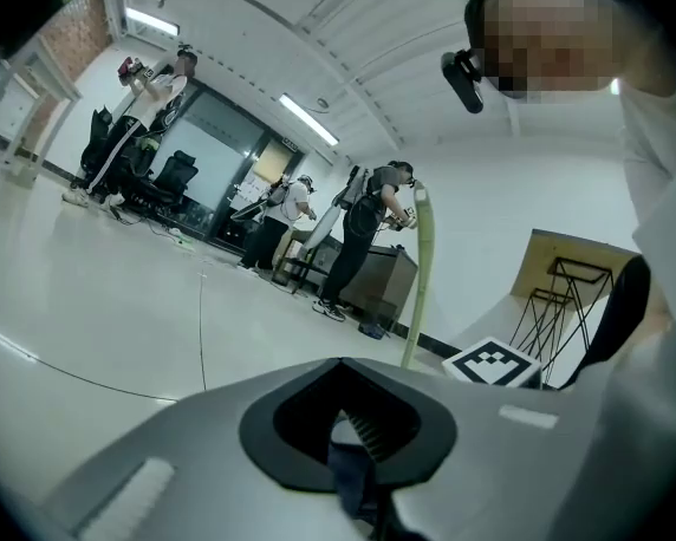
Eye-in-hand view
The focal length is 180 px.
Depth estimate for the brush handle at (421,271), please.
about 0.233 m
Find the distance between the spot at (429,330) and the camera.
about 1.524 m
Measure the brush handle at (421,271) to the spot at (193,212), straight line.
about 3.679 m
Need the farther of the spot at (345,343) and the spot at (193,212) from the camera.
the spot at (193,212)
